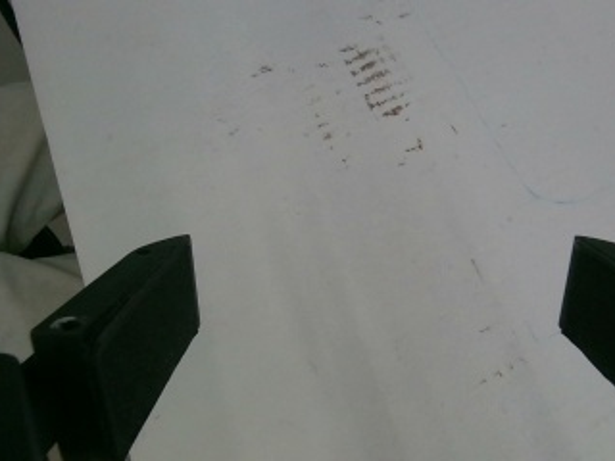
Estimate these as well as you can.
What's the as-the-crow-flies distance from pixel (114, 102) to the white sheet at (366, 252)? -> ~21.3 centimetres
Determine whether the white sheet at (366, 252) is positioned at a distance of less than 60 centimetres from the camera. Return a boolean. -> True
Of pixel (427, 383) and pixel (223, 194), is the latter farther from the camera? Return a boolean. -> True
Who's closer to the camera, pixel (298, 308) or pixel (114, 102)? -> Pretty sure it's pixel (298, 308).
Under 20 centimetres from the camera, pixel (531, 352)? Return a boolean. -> False
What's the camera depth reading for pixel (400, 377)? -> Approximately 25.2 centimetres.
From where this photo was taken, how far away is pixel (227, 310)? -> I'd estimate 26.7 centimetres.
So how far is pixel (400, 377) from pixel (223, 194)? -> My estimate is 16.6 centimetres.
